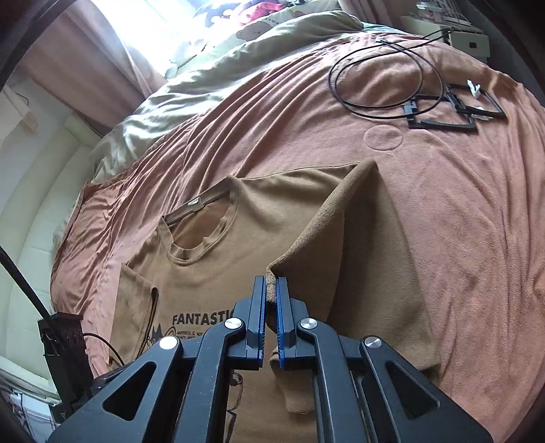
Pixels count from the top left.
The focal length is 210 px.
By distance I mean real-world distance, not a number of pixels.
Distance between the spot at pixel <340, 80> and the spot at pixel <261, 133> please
6.5 inches
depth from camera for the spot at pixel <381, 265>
6.2 inches
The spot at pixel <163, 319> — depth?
10.2 inches
